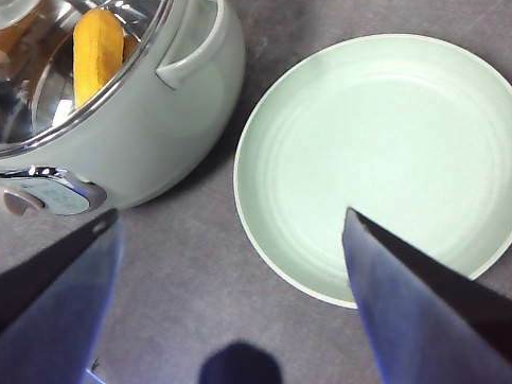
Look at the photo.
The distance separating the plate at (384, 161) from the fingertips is 9.2 in.
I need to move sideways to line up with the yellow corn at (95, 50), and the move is 4.6 in left.
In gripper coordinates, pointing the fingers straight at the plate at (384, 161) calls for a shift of 4.3 in right and 2.9 in down.
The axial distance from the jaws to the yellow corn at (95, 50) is 11.4 in.
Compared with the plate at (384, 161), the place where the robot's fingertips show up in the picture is lower.
